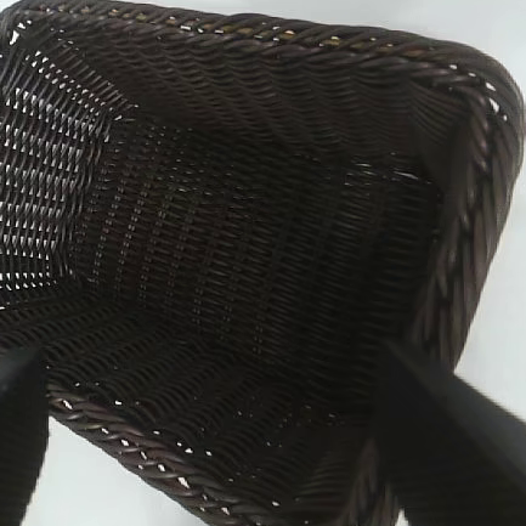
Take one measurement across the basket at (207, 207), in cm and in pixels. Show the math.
Physical span: about 19.6 cm
Opposite edges: (129, 469), (277, 19)
Apparent span = sqrt((277 - 129)^2 + (469 - 19)^2) = 474 px
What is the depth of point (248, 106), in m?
0.323
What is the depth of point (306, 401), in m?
0.317
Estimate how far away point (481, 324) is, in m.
0.295
